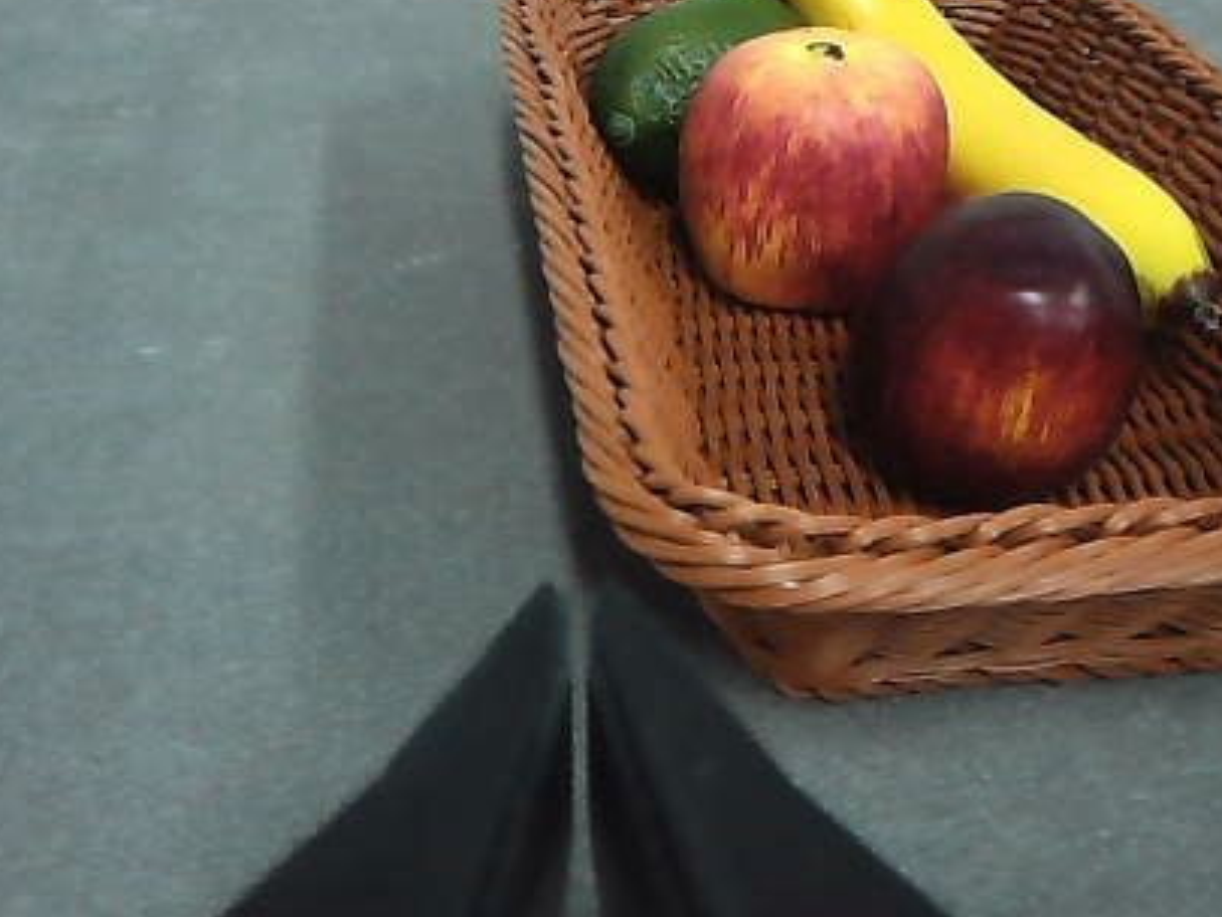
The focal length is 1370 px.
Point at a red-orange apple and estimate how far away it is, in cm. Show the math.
Pixel: (816, 125)
Edge pixels: (813, 28), (813, 309)
Apparent size = 309 - 28 = 281 px
Actual size ≈ 7.2 cm
Depth = focal length * actual size / apparent size = 1370 * 7.2 / 281 = 35.1 cm
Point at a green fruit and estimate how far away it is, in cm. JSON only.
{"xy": [650, 73], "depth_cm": 39.8}
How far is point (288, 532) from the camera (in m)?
0.308
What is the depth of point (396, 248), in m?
0.416
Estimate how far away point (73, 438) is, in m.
0.336
